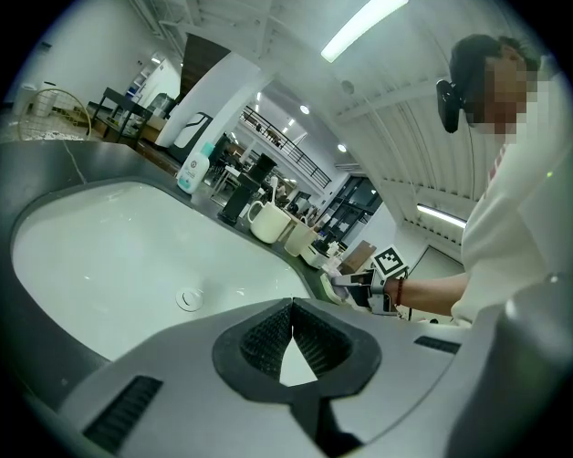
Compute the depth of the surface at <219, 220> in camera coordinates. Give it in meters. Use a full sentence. In camera coordinates, the surface at <219, 220> has a depth of 0.31 m.
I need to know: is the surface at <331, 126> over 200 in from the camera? no
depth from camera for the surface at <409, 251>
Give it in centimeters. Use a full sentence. The depth of the surface at <409, 251> is 323 cm.
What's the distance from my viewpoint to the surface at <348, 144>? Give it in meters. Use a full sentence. The distance between the lens and the surface at <348, 144> is 2.45 m.
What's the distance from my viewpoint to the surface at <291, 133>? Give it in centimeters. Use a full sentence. The range from the camera to the surface at <291, 133> is 660 cm.
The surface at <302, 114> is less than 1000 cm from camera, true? yes
